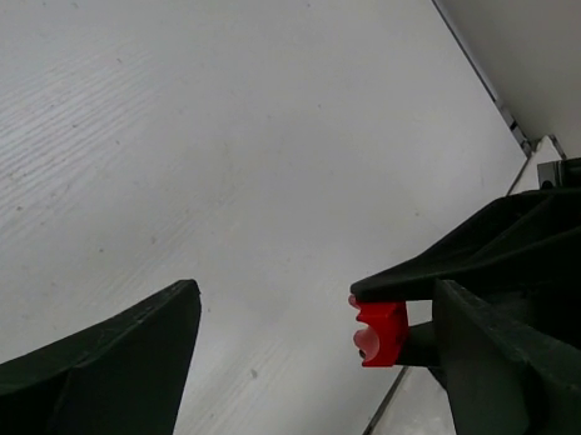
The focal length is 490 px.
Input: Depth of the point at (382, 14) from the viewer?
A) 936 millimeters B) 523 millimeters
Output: B) 523 millimeters
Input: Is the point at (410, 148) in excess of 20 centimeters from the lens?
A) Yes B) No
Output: A) Yes
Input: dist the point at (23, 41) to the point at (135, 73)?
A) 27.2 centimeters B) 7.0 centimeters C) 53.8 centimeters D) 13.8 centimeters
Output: B) 7.0 centimeters
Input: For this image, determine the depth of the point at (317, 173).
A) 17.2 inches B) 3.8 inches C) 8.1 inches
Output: A) 17.2 inches
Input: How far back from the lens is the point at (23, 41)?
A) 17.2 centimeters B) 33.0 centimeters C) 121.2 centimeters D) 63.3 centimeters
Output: B) 33.0 centimeters
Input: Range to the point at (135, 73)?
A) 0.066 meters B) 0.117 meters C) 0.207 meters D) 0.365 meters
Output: D) 0.365 meters
